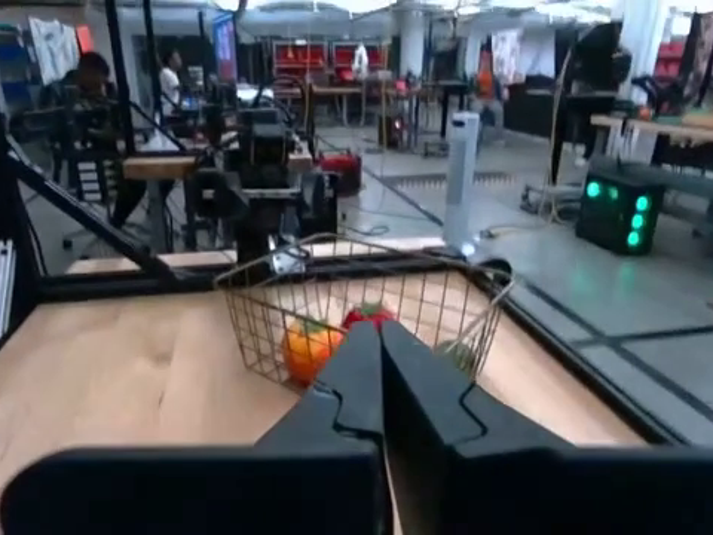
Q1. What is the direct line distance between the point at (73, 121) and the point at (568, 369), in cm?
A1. 257.7 cm

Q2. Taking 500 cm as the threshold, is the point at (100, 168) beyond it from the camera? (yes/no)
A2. No

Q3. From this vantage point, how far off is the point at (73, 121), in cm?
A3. 234.1 cm

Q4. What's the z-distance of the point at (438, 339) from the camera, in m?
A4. 0.681 m

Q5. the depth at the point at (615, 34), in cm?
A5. 389.0 cm

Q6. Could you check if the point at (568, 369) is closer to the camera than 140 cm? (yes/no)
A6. Yes

